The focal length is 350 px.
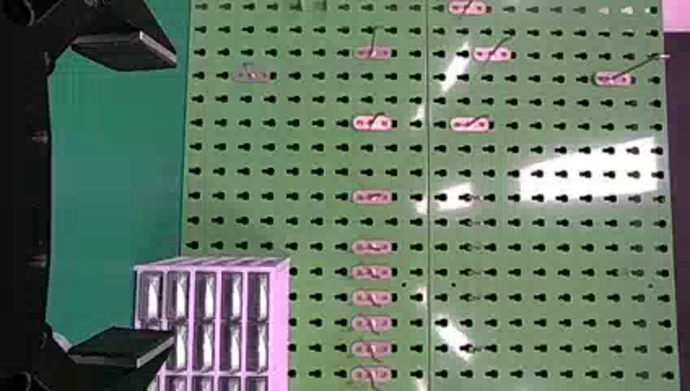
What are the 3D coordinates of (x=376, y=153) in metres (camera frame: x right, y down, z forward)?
(0.066, -0.089, 0.709)

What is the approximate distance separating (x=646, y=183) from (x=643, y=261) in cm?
15.8

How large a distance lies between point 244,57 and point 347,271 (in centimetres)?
48.5

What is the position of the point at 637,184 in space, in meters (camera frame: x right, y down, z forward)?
(0.595, -0.027, 0.707)

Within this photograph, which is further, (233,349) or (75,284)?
(233,349)

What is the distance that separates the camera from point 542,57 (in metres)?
0.72

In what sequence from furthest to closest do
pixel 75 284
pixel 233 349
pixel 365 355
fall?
1. pixel 365 355
2. pixel 233 349
3. pixel 75 284

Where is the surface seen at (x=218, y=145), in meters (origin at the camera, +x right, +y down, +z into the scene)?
(-0.255, -0.107, 0.716)

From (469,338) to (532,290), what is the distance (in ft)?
0.52

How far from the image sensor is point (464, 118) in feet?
2.34

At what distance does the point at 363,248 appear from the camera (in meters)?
0.70

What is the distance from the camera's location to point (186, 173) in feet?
2.32

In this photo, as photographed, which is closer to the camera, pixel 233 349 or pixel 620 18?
pixel 233 349

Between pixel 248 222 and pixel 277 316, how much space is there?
21.6 centimetres

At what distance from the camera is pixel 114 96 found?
1.634ft

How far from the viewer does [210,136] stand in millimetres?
711

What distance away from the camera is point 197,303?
0.54 metres

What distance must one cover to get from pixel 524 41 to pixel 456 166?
0.30 meters

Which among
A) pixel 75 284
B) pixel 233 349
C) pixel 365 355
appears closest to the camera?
pixel 75 284

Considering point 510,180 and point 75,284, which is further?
point 510,180

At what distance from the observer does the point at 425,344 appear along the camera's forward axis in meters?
0.69

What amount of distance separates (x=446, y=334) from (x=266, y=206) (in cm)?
43.9

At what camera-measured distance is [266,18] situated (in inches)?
28.59
